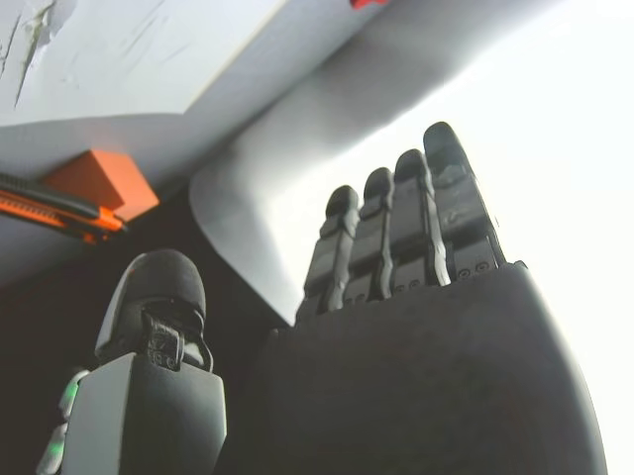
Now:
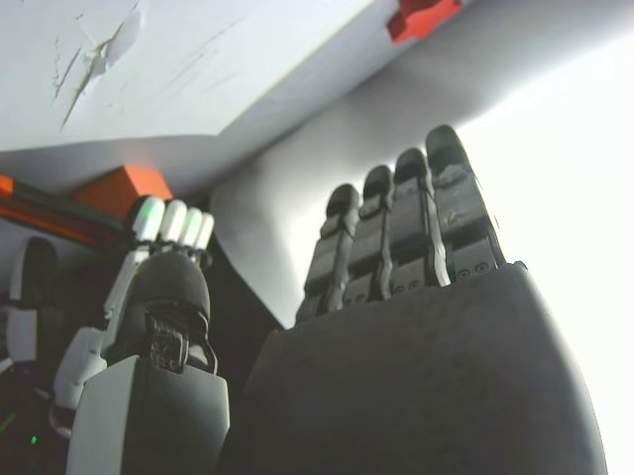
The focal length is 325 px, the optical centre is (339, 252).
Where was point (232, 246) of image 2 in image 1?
[215, 231]
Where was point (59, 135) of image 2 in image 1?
[14, 113]
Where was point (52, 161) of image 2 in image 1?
[13, 144]
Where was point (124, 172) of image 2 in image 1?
[92, 156]
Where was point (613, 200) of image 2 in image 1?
[585, 160]
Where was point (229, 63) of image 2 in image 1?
[182, 32]
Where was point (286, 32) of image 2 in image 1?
out of view
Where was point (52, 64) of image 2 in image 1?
out of view
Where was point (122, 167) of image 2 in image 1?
[89, 151]
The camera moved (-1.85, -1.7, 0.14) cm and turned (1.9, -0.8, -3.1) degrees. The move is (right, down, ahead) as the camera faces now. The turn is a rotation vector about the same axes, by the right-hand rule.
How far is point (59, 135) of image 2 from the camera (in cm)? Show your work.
In image 1: (14, 113)
Lens distortion: too large to triangulate
Estimated depth ≈ 19.5 cm
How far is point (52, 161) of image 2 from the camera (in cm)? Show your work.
In image 1: (13, 144)
Lens distortion: too large to triangulate
Estimated depth ≈ 22.5 cm
